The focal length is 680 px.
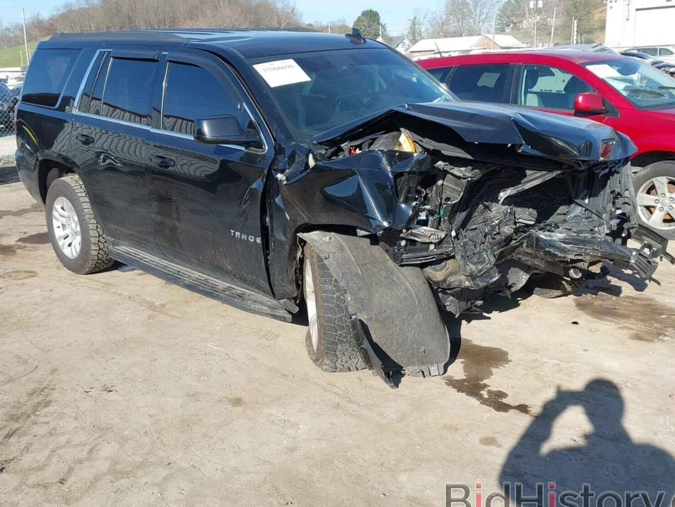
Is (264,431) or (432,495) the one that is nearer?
(432,495)

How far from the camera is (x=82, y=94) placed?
5.42 m

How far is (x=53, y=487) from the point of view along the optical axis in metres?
3.12

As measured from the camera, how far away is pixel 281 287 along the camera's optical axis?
4148 millimetres

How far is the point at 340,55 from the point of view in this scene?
472 cm

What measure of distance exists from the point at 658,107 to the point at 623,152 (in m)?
2.99

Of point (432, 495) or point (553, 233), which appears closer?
point (432, 495)

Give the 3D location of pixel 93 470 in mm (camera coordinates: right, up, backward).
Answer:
(-1149, -1019, -3241)

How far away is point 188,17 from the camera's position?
41.3 metres

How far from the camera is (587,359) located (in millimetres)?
4199

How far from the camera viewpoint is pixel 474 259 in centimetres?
360

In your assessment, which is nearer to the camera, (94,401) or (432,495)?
(432,495)

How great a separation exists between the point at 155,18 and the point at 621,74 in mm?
40186

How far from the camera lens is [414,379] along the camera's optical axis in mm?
4025

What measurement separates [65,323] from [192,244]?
1.20 metres

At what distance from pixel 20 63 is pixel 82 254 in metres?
59.1

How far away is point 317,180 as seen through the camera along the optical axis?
3626 millimetres

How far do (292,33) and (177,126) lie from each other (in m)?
1.25

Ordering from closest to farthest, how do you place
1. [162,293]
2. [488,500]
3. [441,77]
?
1. [488,500]
2. [162,293]
3. [441,77]

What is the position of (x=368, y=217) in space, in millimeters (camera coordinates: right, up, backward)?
(152, 178, -3370)

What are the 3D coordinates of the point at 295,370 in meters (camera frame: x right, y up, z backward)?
(-0.26, -0.71, -4.15)

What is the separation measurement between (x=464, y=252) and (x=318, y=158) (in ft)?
3.09

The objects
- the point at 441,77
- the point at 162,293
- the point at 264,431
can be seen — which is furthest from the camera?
the point at 441,77
